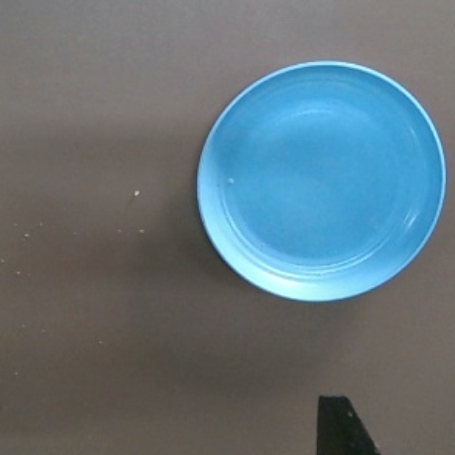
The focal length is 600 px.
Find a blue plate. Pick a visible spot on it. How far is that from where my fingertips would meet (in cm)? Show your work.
Where the fingertips would meet: pixel (143, 407), depth ≈ 16.4 cm
Blue plate: pixel (322, 177), depth ≈ 50.2 cm
Ahead = object depth - fingertip depth = 50.2 - 16.4 = 33.8 cm
Right of the fingertips ≈ 12.8 cm
Down from the fingertips ≈ -6.4 cm
Straight-line distance = √(ahead² + right² + down²) = √(33.8² + 12.8² + (-6.4)²) = 36.7 cm
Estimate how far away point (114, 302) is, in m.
0.536
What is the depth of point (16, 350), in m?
0.547
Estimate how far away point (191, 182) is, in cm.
51.1
